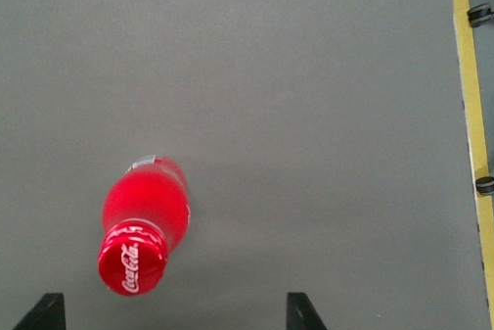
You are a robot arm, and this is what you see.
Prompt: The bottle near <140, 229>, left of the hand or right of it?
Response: left

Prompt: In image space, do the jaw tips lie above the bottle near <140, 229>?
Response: no

